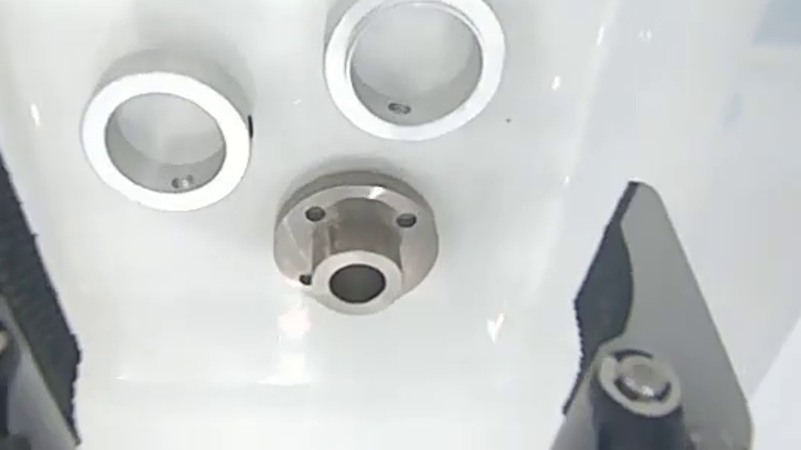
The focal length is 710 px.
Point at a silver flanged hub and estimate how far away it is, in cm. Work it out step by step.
Location: (358, 244)
Edge pixels: (314, 298), (398, 181)
Size in the image = √((398 - 314)² + (298 - 181)²) = 144 px
Actual size ≈ 4.6 cm
Distance = focal length × actual size / size in the image = 710 × 4.6 / 144 = 22.7 cm
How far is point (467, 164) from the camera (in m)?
0.228
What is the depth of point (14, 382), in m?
0.081
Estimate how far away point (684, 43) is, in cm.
20.1
